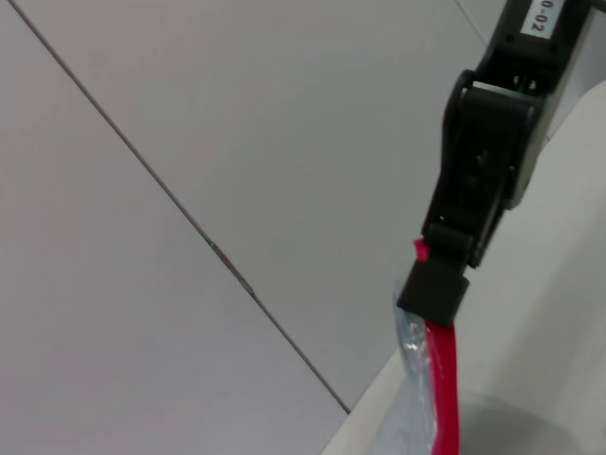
Query: The spot at (301, 84) and the spot at (47, 379): which is further from the camera?
Result: the spot at (301, 84)
Query: The spot at (297, 282) and the spot at (18, 261): which is further from the camera?
Result: the spot at (297, 282)
Query: The spot at (303, 185) and the spot at (34, 245): which is further from the camera?
Result: the spot at (303, 185)
Query: distance from the spot at (301, 84) to the spot at (303, 185) (millimeters)? No need to be exact.
Result: 78 millimetres
Query: How far back from the lens is the spot at (60, 232) (millimeters)? No need to be exact.
Result: 350 millimetres
